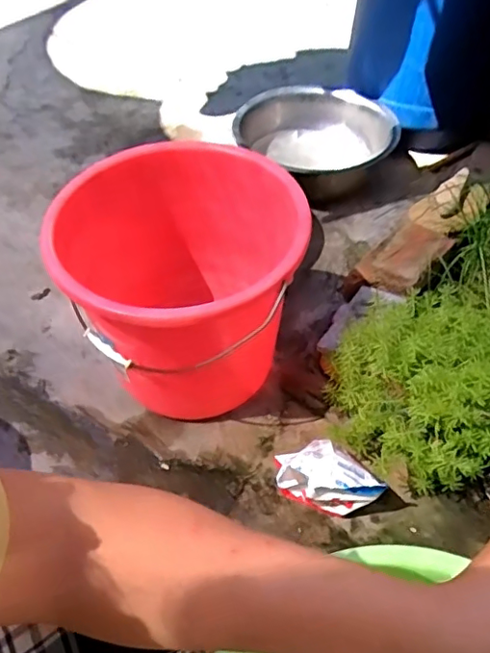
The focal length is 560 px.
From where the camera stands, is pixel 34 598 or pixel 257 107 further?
pixel 257 107

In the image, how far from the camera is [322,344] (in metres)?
0.93

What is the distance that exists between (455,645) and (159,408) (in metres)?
0.76

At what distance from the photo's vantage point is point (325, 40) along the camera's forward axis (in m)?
2.22

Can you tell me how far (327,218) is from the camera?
1.31 metres

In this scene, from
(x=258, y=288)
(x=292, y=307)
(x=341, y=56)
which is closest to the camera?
(x=258, y=288)

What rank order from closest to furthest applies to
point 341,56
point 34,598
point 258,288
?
point 34,598 → point 258,288 → point 341,56

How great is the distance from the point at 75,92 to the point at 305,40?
36.07 inches

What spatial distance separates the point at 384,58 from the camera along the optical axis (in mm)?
1375

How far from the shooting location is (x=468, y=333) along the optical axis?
0.80 metres

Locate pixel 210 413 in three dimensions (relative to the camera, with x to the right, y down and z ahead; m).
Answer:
(-0.061, 0.154, 0.960)

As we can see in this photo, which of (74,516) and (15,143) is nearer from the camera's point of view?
(74,516)

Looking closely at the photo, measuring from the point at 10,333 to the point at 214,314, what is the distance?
0.63 m

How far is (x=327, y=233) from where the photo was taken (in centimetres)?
127.2

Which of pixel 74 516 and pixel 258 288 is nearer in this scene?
pixel 74 516

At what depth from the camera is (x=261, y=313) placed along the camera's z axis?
2.343ft

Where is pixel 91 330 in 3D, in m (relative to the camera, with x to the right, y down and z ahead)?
(-0.232, 0.009, 0.843)

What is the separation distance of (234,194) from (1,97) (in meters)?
1.35

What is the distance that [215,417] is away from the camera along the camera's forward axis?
0.96 m

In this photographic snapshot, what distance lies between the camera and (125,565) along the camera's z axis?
25.4cm

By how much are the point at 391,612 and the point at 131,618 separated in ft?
0.42

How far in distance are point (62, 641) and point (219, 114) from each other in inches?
60.18

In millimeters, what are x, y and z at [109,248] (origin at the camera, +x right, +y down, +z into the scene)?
(-228, -125, 950)
